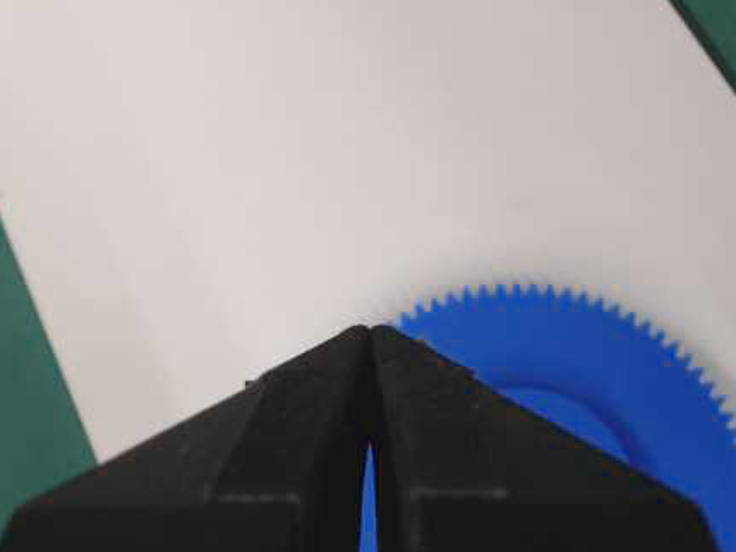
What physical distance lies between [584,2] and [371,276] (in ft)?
0.386

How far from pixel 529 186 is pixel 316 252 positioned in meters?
0.069

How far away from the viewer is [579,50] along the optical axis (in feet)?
1.187

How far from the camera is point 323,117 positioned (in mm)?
363

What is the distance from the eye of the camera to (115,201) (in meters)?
0.361

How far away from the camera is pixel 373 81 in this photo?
366mm

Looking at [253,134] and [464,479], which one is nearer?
[464,479]

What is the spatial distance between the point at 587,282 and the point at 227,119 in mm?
128

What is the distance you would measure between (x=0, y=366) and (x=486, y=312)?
151mm

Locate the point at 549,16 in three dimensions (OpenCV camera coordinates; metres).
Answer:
(0.059, -0.085, 0.368)

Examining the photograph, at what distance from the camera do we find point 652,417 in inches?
12.13

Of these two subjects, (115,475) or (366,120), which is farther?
(366,120)

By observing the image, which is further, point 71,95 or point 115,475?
point 71,95

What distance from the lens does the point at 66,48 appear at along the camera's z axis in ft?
1.267

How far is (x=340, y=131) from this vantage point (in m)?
0.360

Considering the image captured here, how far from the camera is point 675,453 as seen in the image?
0.304 m

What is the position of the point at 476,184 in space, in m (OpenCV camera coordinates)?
(0.034, -0.028, 0.348)

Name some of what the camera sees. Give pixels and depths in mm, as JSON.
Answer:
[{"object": "small gear", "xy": [659, 398], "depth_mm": 310}]
